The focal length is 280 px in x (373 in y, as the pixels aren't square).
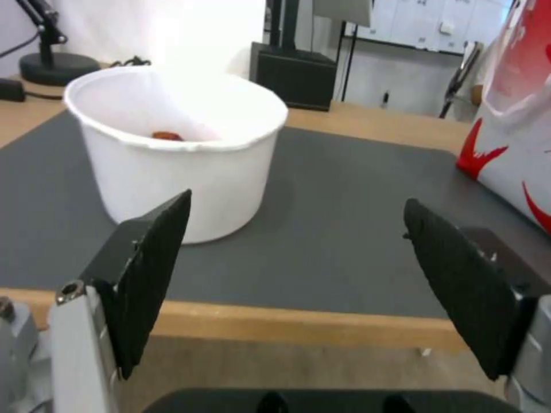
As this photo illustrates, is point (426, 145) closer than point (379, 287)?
No

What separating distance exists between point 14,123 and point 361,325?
0.539 metres

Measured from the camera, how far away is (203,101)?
0.415 m

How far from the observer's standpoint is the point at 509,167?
43.9cm

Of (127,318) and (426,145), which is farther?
(426,145)

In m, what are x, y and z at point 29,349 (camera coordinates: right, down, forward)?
(-0.064, 0.028, 0.072)

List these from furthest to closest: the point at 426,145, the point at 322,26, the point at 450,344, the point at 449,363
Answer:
the point at 322,26, the point at 449,363, the point at 426,145, the point at 450,344

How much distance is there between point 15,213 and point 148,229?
0.285 m

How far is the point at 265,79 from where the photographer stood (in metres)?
0.667

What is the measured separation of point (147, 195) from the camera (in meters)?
0.253

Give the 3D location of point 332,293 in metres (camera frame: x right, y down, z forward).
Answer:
(0.057, 0.064, 0.274)

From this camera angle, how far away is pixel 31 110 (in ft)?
1.528

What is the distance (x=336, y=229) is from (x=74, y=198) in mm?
309

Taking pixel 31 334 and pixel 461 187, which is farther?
pixel 461 187

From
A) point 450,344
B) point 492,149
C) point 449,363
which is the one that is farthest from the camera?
point 449,363

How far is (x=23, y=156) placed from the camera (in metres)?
0.353

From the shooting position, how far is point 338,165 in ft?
1.594

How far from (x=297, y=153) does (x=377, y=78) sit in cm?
299.1

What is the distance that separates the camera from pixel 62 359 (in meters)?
0.061

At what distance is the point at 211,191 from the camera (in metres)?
0.260

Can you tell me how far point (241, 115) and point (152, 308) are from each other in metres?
0.327

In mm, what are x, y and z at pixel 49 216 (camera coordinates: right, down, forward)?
(-232, 7, 282)

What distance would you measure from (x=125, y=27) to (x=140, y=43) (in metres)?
0.045
